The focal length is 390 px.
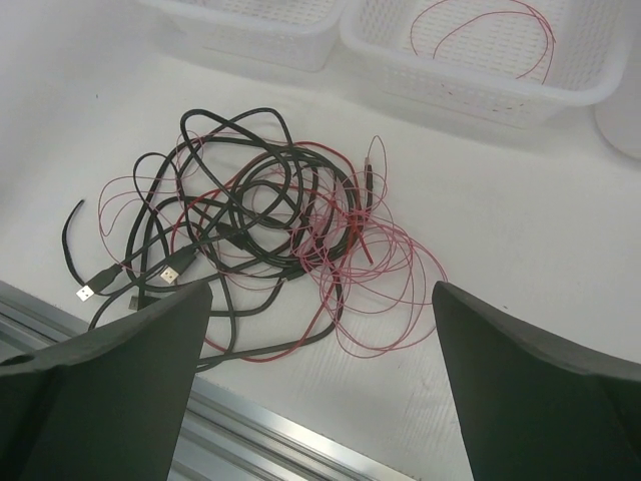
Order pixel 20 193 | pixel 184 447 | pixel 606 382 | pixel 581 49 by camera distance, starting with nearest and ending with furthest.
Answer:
1. pixel 606 382
2. pixel 184 447
3. pixel 581 49
4. pixel 20 193

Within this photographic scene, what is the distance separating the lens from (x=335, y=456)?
370 mm

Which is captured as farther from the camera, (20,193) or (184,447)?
(20,193)

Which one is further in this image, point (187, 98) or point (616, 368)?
point (187, 98)

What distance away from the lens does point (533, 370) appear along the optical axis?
77mm

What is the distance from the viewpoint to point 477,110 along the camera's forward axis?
1.406 feet

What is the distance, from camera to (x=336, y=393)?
38.6 cm

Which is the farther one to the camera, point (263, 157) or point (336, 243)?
point (263, 157)

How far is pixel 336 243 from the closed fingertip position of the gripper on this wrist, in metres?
0.285

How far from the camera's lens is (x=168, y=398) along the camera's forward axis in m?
0.111

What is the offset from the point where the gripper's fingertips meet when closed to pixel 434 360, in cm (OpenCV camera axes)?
(11.2, 9.5, 23.4)

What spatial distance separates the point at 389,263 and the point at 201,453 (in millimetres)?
269

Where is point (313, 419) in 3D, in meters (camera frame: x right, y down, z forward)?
(-0.008, 0.170, 0.381)

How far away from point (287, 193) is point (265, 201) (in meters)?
0.028

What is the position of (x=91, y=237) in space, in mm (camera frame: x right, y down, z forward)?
(-282, -9, 475)

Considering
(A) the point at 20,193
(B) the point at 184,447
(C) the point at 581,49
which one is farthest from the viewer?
(A) the point at 20,193

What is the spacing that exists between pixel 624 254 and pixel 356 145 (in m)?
0.304

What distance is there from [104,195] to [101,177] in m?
0.027

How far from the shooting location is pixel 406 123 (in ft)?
1.538

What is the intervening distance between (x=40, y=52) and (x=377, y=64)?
528 mm

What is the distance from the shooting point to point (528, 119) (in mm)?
407

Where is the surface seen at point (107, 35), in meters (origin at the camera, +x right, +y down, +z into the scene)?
(-0.320, -0.314, 0.578)

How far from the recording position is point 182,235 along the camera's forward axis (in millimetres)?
459

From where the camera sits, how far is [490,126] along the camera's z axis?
1.483 ft

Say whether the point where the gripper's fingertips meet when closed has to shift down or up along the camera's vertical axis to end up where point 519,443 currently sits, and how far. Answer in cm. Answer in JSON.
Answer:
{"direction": "down", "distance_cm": 2.5}

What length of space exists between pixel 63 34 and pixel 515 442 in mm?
762

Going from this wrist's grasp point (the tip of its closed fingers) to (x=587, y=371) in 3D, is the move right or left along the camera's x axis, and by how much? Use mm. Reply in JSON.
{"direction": "right", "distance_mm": 46}
